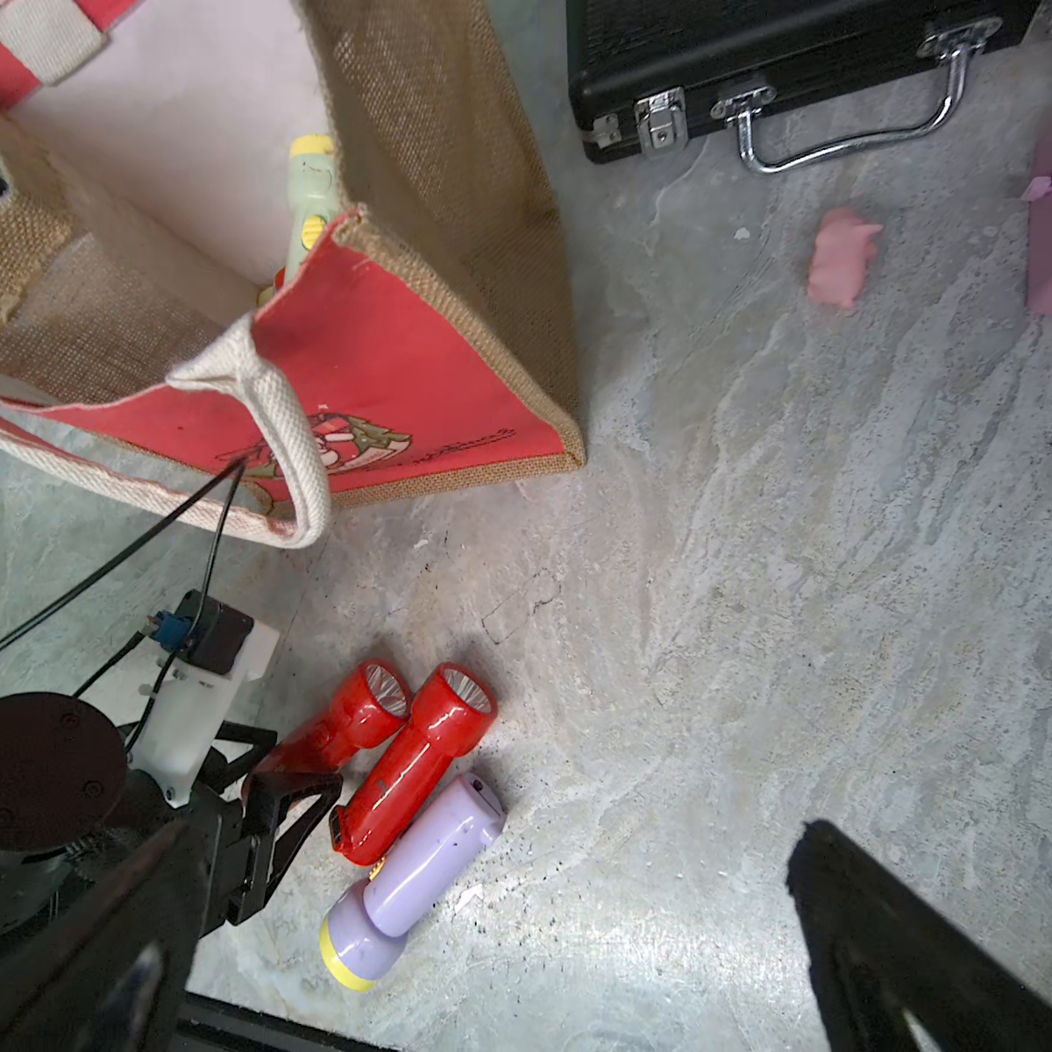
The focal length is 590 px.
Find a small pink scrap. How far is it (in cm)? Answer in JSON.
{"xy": [847, 250], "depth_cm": 31.5}
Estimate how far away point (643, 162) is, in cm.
39.5
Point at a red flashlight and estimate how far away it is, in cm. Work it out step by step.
Location: (455, 710)
Endpoints: (343, 856), (475, 680)
Size in pixels = sqrt((475 - 343)^2 + (856 - 680)^2) = 220 px
Actual size ≈ 12.2 cm
Distance = focal length * actual size / size in pixels = 590 * 12.2 / 220 = 32.7 cm
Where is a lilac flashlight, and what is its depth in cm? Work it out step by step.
Location: (385, 904)
Endpoints: (383, 857), (436, 900)
Size in pixels = sqrt((436 - 383)^2 + (900 - 857)^2) = 68 px
Actual size ≈ 3.7 cm
Distance = focal length * actual size / size in pixels = 590 * 3.7 / 68 = 32.1 cm
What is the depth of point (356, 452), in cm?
32.7
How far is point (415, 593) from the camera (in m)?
0.40
